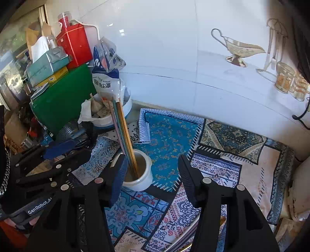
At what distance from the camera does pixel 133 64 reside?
35.6cm

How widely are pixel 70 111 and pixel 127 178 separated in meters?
0.350

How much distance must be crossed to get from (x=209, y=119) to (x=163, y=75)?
19.7cm

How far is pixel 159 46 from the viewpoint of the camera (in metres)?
0.268

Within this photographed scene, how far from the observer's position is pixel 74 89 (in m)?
0.381

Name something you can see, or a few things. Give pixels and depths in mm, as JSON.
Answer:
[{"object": "cup", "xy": [146, 179], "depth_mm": 244}]

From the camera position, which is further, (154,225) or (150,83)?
(150,83)

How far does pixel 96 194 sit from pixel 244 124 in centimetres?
39.9

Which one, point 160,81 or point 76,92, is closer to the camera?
point 160,81

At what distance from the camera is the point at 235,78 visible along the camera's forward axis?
8.81 inches

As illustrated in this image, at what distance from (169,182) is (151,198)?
2.66 inches

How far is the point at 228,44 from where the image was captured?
0.173 meters

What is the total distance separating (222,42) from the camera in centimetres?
17.9

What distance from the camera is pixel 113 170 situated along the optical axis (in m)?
0.089

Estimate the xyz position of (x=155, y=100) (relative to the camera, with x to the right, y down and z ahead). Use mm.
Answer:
(13, -101, 431)

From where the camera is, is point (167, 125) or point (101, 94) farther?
point (167, 125)

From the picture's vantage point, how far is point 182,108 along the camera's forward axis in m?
0.392

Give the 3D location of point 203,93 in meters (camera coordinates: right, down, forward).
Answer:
(0.148, -0.097, 0.311)
